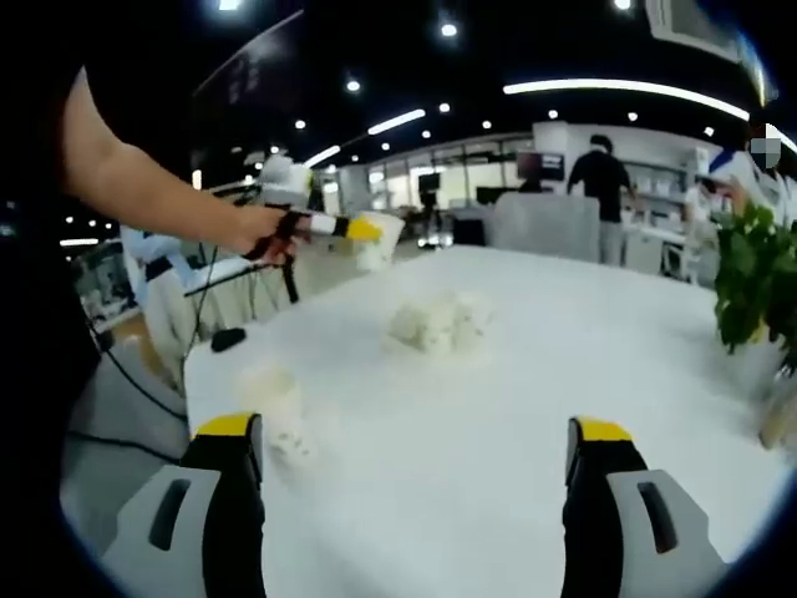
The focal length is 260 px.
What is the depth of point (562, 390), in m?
0.303
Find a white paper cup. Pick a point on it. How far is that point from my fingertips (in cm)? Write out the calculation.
Where the fingertips would meet: at (432, 411), depth ≈ 12.8 cm
White paper cup: at (371, 254), depth ≈ 37.0 cm
Forward = object depth − fingertip depth = 37.0 − 12.8 = 24.2 cm
Right of the fingertips ≈ -6.7 cm
Down from the fingertips ≈ -12.5 cm
Straight-line distance = √(forward² + right² + down²) = √(24.2² + (-6.7)² + (-12.5)²) = 28.0 cm
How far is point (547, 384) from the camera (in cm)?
32.1
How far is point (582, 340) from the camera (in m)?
0.401
